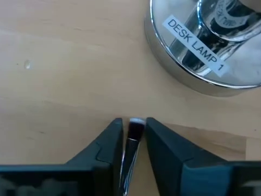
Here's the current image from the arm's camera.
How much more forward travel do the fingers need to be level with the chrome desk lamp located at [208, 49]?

1.3 centimetres

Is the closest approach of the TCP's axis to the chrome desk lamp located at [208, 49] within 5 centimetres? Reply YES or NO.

NO

